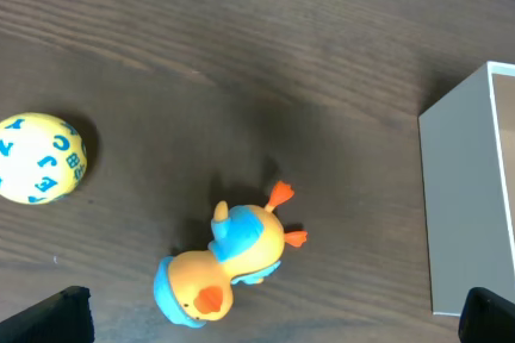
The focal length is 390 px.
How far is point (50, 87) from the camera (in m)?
0.33
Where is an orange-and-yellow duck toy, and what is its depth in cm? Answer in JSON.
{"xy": [198, 274], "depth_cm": 25.8}
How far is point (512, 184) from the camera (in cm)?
37.7
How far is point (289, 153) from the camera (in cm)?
34.9
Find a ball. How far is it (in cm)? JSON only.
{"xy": [33, 163], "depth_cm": 25.1}
